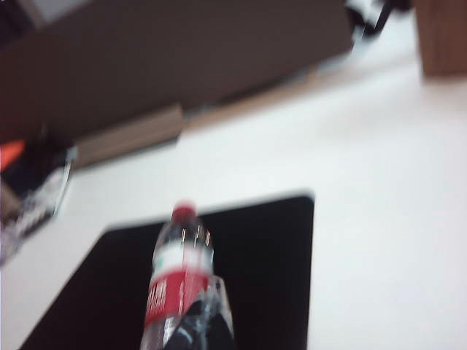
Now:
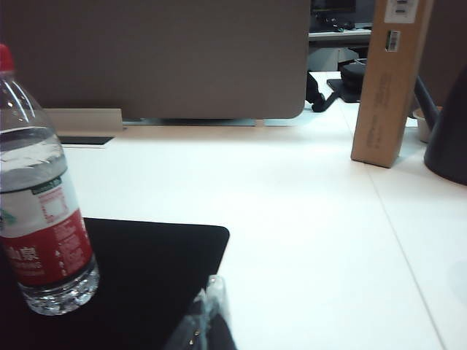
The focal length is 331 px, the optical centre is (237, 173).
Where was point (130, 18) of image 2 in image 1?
[159, 17]
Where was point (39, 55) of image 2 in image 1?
[97, 81]
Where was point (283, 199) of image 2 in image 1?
[356, 147]
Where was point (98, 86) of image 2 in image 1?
[153, 91]
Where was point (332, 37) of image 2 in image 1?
out of view
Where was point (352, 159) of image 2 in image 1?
[424, 78]
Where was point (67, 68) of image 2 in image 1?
[123, 85]
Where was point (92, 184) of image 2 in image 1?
[178, 183]
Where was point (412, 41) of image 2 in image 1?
out of view
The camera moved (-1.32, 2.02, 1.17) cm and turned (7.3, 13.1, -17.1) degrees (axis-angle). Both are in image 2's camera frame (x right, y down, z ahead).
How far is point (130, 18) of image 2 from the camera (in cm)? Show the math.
In image 1: (159, 17)
Lens distortion: small
Without the rotation = (159, 17) rotated by (-7.3, -13.1, 17.1) degrees = (127, 30)
Parallax in y = 30 − 18 = 12 px
Pixels from centre = 30 − 173 = -143 px
Depth = (focal length × move down − pixels from centre × move ahead) ÷ parallax = (331 × 2.02 − (-143) × 1.17) ÷ 12 = (668.62 − (-167.31)) ÷ 12 = 835.93 ÷ 12 = 69.7 cm
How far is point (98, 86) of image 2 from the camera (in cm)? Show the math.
In image 1: (153, 91)
Lens distortion: small
Without the rotation = (153, 91) rotated by (-7.3, -13.1, 17.1) degrees = (95, 96)
Parallax in y = 96 − 86 = 10 px
Pixels from centre = 96 − 173 = -77 px
Depth = (focal length × move down − pixels from centre × move ahead) ÷ parallax = (331 × 2.02 − (-77) × 1.17) ÷ 10 = (668.62 − (-90.09)) ÷ 10 = 758.71 ÷ 10 = 75.9 cm
